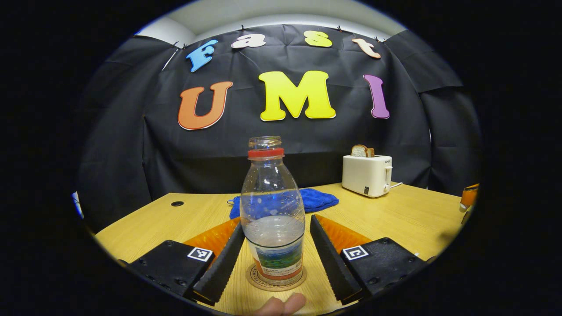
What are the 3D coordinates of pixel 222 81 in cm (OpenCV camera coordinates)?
(-28.6, -43.9, 54.6)

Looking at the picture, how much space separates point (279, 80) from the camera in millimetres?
555

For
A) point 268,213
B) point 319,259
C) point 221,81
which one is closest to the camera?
point 268,213

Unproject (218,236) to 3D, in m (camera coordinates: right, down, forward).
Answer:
(-0.055, 0.078, 0.097)

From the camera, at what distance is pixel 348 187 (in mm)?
524

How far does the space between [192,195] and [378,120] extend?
99.7cm

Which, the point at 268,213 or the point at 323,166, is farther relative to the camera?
the point at 323,166

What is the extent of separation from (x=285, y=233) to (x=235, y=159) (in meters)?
0.490

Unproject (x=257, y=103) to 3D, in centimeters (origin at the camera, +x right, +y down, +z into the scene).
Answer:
(-10.1, -28.0, 55.8)

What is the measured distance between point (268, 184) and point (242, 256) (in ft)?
0.674

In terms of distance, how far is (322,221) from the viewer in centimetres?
12.7

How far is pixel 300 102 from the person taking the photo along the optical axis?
22.22 inches

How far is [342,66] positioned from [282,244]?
909mm

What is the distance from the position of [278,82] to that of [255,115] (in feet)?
0.707

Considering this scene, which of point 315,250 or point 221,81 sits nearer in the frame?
point 315,250

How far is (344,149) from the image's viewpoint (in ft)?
1.938

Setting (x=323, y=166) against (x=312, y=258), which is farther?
(x=323, y=166)

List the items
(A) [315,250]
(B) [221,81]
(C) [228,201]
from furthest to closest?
(B) [221,81]
(C) [228,201]
(A) [315,250]

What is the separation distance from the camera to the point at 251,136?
21.82 inches

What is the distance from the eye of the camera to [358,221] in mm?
280

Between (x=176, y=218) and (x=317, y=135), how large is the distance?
629 millimetres

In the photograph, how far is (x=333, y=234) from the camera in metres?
0.100

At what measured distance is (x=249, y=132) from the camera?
55.3 cm
